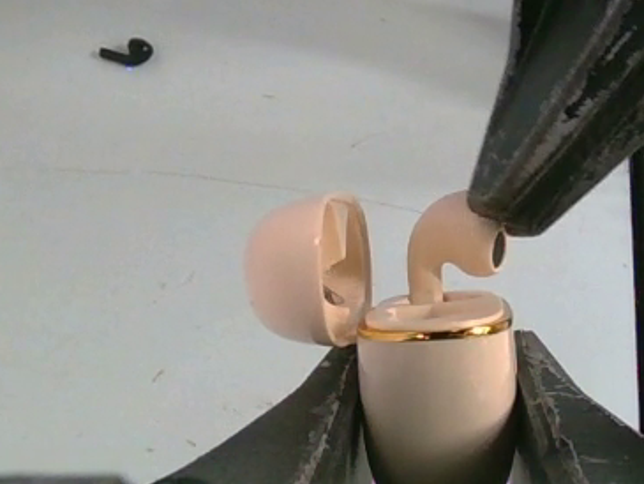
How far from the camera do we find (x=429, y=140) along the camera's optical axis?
0.468 m

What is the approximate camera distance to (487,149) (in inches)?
4.95

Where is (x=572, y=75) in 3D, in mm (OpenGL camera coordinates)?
(36, 24, -105)

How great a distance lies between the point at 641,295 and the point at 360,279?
0.352 metres

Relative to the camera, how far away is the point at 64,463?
35.9cm

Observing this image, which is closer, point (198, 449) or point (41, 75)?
point (198, 449)

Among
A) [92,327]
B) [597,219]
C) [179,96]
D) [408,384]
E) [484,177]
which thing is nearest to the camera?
[408,384]

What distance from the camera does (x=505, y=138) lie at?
0.395ft

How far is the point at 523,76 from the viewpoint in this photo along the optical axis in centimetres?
12.5

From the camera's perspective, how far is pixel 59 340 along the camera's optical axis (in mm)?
391

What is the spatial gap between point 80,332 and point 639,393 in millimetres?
288

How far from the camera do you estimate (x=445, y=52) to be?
51.1 cm

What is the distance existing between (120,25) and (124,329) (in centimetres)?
21.2

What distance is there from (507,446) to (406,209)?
0.341m

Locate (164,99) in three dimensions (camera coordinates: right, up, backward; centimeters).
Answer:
(-9.0, 8.4, -47.5)

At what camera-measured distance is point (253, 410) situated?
374mm

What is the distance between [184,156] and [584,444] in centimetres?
39.0

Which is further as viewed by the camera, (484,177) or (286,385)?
(286,385)

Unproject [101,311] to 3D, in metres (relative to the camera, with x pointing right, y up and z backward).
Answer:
(-0.106, -0.035, -0.399)

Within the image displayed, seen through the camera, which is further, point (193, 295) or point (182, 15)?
point (182, 15)

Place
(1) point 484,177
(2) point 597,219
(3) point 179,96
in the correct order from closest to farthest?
(1) point 484,177, (2) point 597,219, (3) point 179,96

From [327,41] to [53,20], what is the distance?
0.549 ft

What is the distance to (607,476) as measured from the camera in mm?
75
